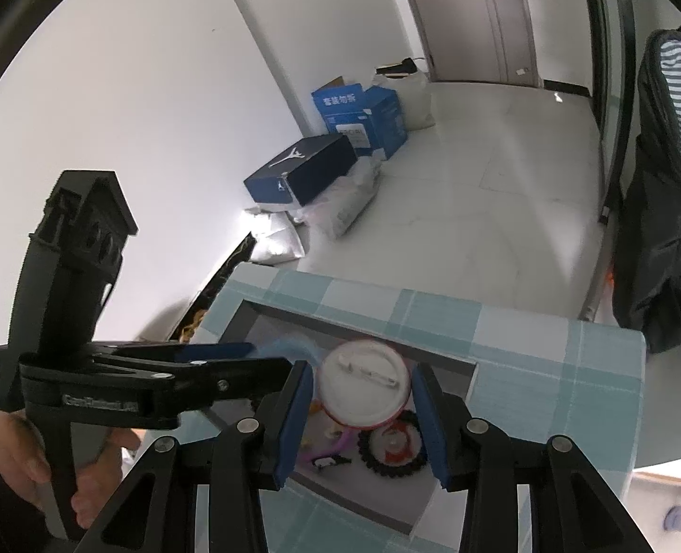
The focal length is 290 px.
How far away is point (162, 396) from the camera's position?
0.079 meters

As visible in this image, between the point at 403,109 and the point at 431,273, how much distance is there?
3.012 feet

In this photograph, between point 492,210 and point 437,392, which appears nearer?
point 437,392

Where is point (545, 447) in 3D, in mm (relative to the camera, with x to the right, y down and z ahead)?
(57, 48, 57)

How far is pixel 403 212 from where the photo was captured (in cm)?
97.8

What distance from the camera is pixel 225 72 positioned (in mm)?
817

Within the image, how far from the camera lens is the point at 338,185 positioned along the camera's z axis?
988mm

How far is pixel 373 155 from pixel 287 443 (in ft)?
4.280

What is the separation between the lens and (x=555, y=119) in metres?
1.082

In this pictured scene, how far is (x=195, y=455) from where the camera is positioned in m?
0.066

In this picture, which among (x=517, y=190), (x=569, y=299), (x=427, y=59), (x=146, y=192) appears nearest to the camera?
(x=569, y=299)

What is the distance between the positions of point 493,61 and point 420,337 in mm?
2274

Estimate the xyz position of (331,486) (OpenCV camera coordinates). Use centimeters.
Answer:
(-1.0, 15.0, 17.0)

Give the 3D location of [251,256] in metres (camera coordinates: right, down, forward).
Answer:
(-0.337, -0.078, 1.070)

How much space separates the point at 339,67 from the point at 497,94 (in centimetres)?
103.8

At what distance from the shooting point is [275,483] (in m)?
0.061

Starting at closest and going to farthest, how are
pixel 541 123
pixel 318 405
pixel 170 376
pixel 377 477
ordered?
pixel 170 376 → pixel 377 477 → pixel 318 405 → pixel 541 123

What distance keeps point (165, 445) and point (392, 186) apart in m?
1.133

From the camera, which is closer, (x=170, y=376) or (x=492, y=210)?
(x=170, y=376)

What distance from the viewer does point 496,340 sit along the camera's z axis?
0.191 meters

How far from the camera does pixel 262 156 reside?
3.497ft

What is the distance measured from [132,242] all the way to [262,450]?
0.962 metres

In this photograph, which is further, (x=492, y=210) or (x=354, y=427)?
(x=492, y=210)
